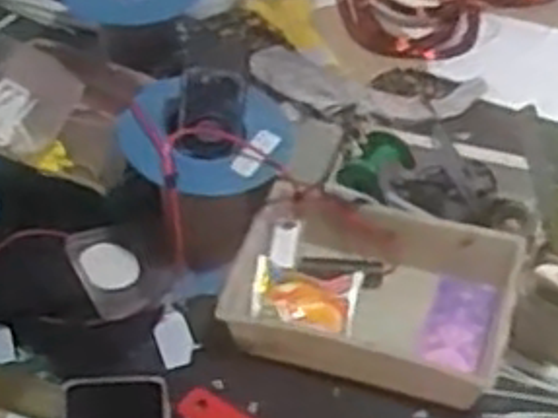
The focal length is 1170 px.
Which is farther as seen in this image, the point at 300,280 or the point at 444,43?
the point at 444,43

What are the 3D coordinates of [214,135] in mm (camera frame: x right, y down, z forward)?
(-57, -66, 1040)

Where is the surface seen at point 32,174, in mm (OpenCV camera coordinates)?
(-247, -35, 1177)

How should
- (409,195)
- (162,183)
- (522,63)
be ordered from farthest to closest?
(522,63) → (409,195) → (162,183)

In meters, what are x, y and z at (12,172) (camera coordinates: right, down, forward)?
(-0.266, -0.037, 1.172)

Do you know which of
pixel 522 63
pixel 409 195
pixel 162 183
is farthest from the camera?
pixel 522 63

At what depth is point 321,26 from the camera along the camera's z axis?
1391mm

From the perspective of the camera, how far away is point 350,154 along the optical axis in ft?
3.84

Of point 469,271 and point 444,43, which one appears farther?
point 444,43

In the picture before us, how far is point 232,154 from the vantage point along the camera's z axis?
1039mm

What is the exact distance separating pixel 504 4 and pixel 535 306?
49.4cm

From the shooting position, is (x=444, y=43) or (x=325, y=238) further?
(x=444, y=43)

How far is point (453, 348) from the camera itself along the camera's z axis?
3.488ft

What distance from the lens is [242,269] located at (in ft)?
3.49

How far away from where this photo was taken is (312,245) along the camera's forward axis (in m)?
1.12

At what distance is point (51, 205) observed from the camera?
1173 millimetres

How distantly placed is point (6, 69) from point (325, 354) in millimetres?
429

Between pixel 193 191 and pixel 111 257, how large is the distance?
12.5cm

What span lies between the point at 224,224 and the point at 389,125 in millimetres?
242

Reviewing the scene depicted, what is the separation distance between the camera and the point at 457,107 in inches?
51.20

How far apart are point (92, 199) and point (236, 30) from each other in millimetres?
236

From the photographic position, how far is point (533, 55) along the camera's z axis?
1.35 meters

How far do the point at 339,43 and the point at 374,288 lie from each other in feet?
1.21
